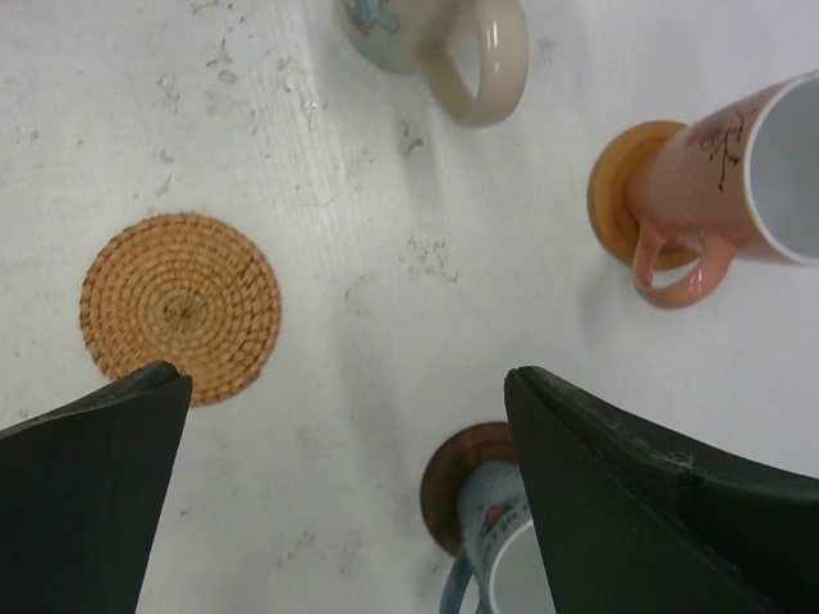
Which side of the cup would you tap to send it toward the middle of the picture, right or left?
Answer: Right.
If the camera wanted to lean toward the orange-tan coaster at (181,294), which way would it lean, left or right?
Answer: Left.
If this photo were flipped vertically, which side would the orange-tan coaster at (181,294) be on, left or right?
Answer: Left.
